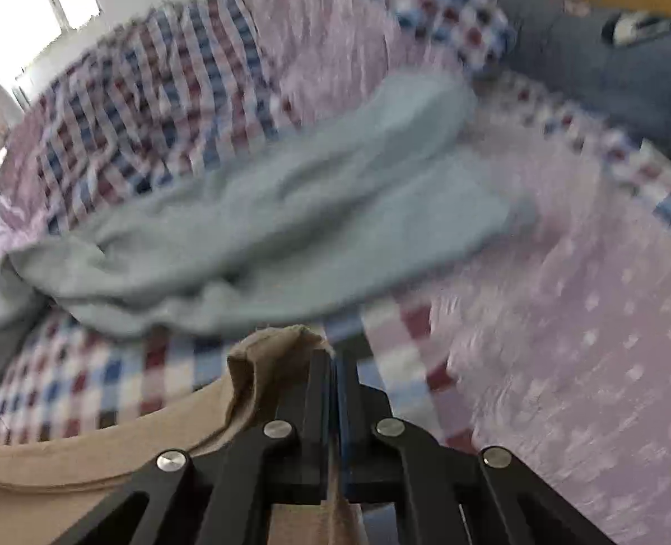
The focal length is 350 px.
Say the depth of the spot at (592, 344). Report lengths in centimeters. Reply in plain English.
Roughly 15.4 centimeters.
Checking: how far is the spot at (515, 193) from my camera right now in centimeters? Reply in plain English.
It's 22.7 centimeters away.
Say the depth of the spot at (260, 237). Report lengths in centimeters. Reply in plain English.
The spot at (260, 237) sits about 28.4 centimeters away.
What's the z-distance of the spot at (362, 130) from the camera in centimeters? Reply in plain English.
It's about 34.8 centimeters away.
how much further is the spot at (65, 212) than the spot at (473, 394) from the cam
Report lengths in centimeters. Reply in plain English.
Close to 31.2 centimeters.
What is the depth value of the spot at (399, 377) in centimeters? Reply in plain English.
18.4 centimeters.
Let me check the distance from the spot at (260, 237) to the spot at (399, 377). Report lengths in centimeters. Reply in plain English.
16.6 centimeters
